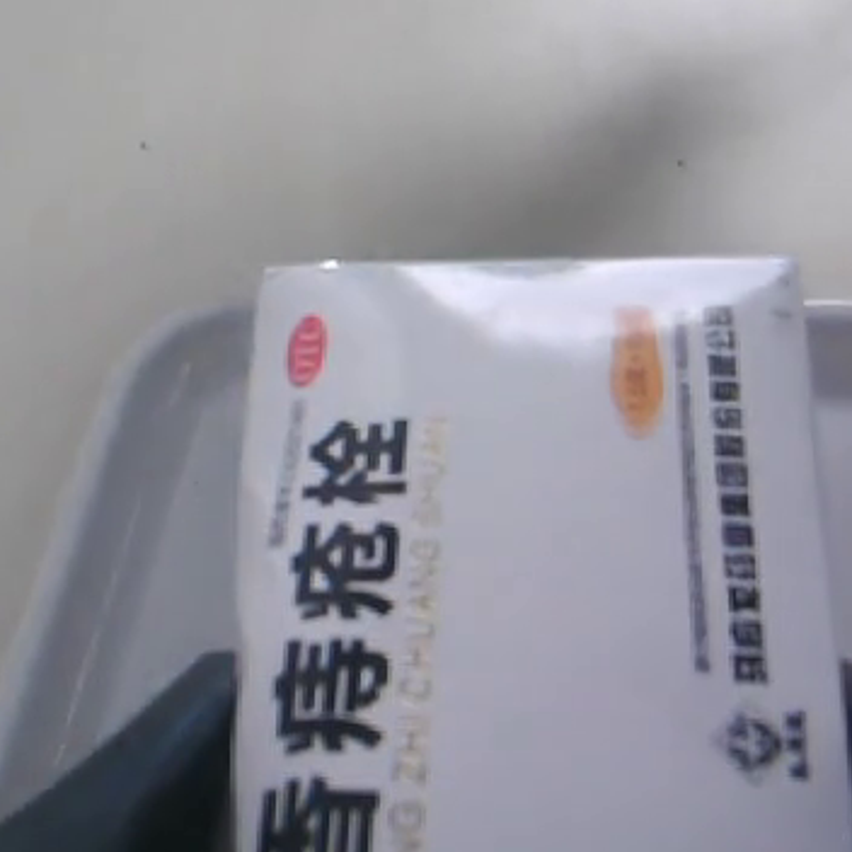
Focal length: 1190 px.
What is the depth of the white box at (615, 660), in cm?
9.5
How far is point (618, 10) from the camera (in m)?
0.33
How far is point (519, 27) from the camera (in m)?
0.33
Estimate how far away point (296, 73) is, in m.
0.33
